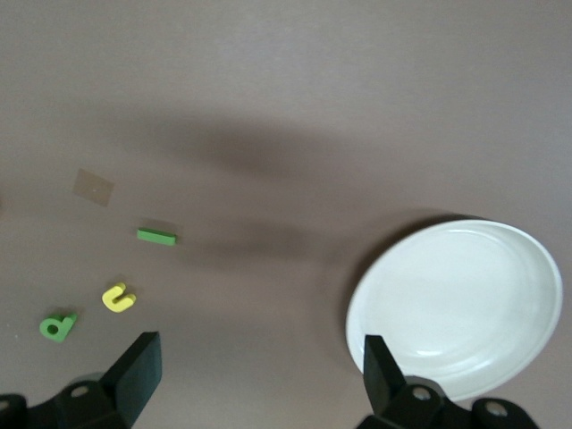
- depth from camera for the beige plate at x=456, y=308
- Approximately 34cm.
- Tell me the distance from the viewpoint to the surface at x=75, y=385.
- Around 10cm.
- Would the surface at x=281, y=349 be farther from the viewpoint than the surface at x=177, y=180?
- Yes
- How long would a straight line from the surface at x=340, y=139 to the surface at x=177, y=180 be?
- Somewhere around 14cm.
